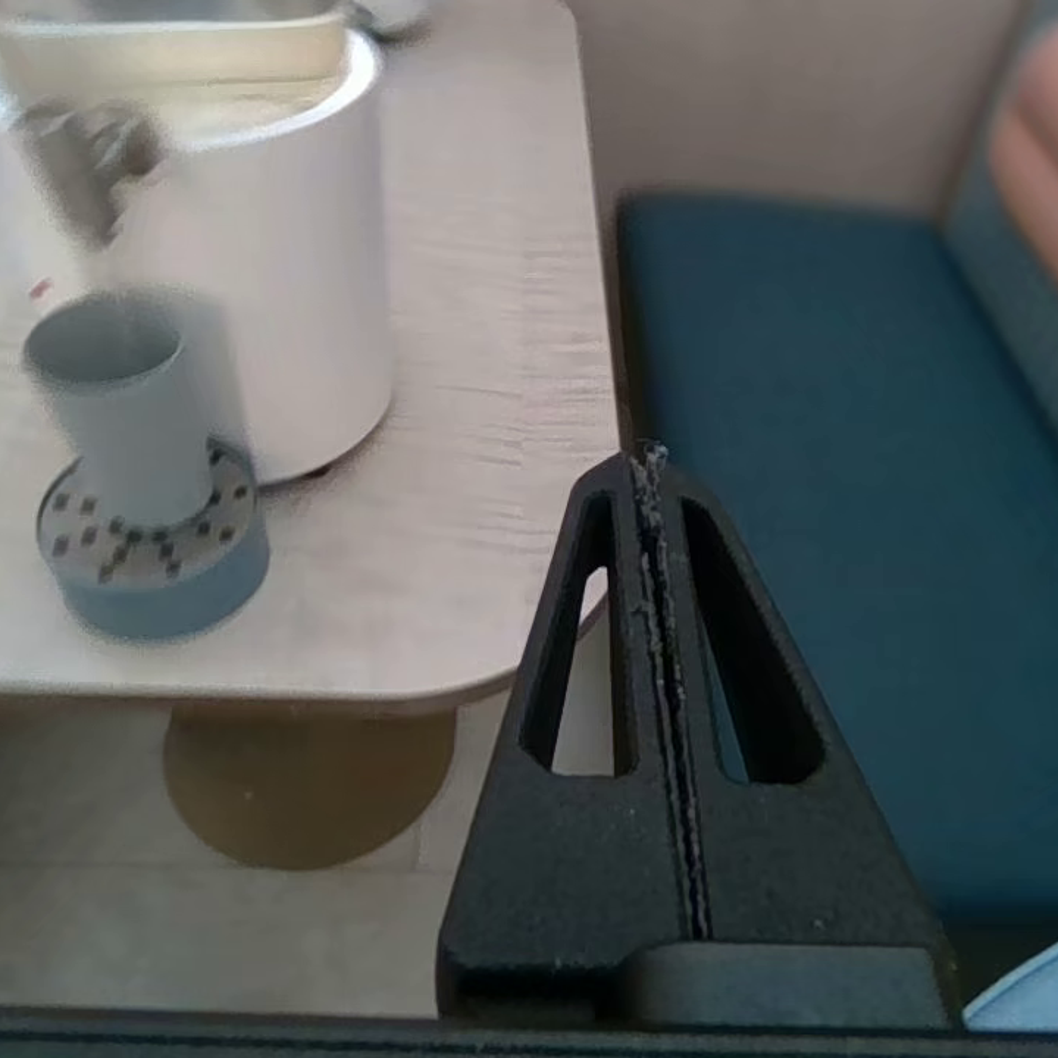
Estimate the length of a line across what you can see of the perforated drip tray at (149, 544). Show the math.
Actual size ≈ 11.4 cm
Opposite edges: (45, 560), (263, 528)
Apparent size = √((263 − 45)² + (560 − 528)²) = 220 px
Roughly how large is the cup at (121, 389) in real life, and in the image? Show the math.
Actual size ≈ 12.6 cm
Opposite edges: (76, 300), (187, 518)
Apparent size = √((187 − 76)² + (518 − 300)²) = 245 px
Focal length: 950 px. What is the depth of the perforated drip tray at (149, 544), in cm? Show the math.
Depth = focal length × actual size ÷ apparent size = 950 × 11.4 ÷ 220 = 49.2 cm
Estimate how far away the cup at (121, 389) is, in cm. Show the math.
Depth = focal length × actual size ÷ apparent size = 950 × 12.6 ÷ 245 = 48.9 cm
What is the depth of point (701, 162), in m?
1.51
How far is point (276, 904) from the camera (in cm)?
117.2
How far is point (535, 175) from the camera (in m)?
0.94
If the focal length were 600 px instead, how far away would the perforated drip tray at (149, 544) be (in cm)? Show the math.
Depth = focal length × actual size ÷ apparent size = 600 × 11.4 ÷ 220 = 31.1 cm
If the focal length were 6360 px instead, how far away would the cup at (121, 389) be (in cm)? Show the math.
Depth = focal length × actual size ÷ apparent size = 6360 × 12.6 ÷ 245 = 327.1 cm
